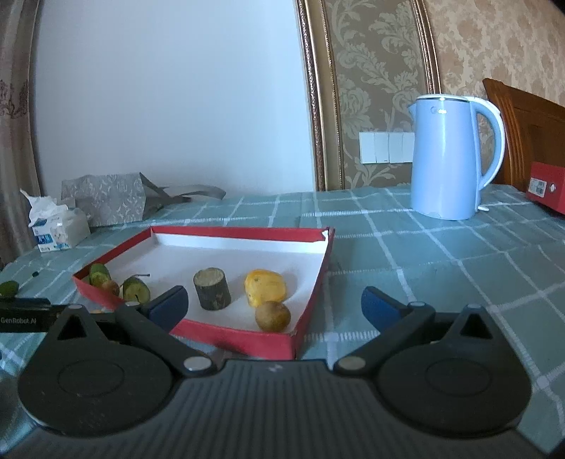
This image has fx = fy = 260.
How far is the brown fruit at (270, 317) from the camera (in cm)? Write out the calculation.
Actual size ≈ 3.1 cm
Opposite edges: (255, 317), (291, 317)
Apparent size = 291 − 255 = 36 px
Depth = focal length × actual size ÷ apparent size = 260 × 3.1 ÷ 36 = 22.4 cm
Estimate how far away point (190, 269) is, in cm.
34.8
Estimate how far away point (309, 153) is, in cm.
79.9
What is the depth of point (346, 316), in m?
0.238
